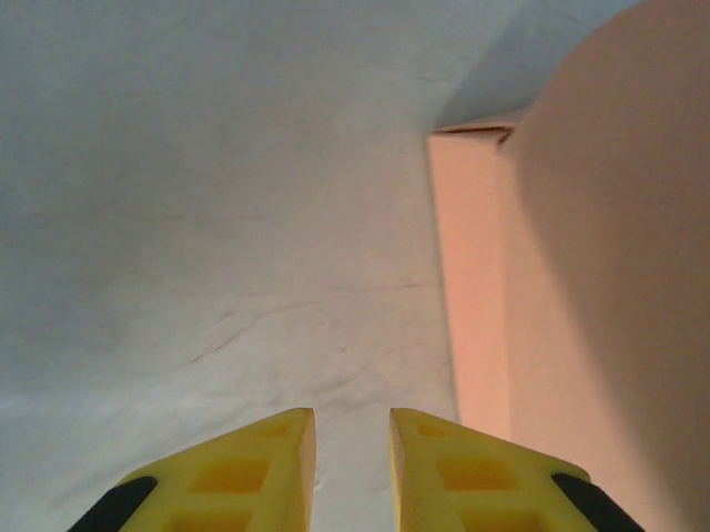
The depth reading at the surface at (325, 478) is 0.184 metres.
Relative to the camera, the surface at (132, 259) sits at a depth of 0.126 metres.
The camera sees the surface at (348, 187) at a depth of 0.155 metres.
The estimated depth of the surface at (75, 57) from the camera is 0.108 metres.
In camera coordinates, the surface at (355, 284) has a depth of 0.167 metres.
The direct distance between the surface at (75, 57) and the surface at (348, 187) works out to 0.087 metres.
